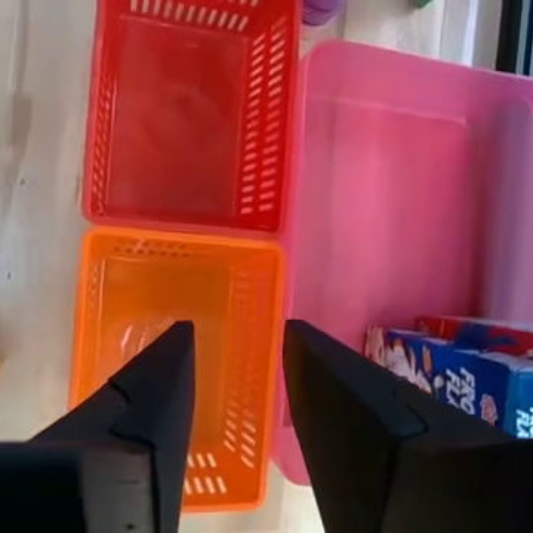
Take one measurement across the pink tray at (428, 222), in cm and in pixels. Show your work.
True size ≈ 17.9 cm
Edges: (414, 317), (435, 61)
Size in the image = √((435 − 414)² + (317 − 61)²) = 257 px
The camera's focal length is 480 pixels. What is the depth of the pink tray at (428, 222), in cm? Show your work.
Distance from the camera = focal length × true size / size in the image = 480 × 17.9 / 257 = 33.4 cm
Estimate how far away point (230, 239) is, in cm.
26.7
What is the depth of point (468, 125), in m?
0.363
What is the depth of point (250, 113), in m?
0.316
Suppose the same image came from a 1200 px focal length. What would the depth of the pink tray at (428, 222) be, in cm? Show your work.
Distance from the camera = focal length × true size / size in the image = 1200 × 17.9 / 257 = 83.6 cm
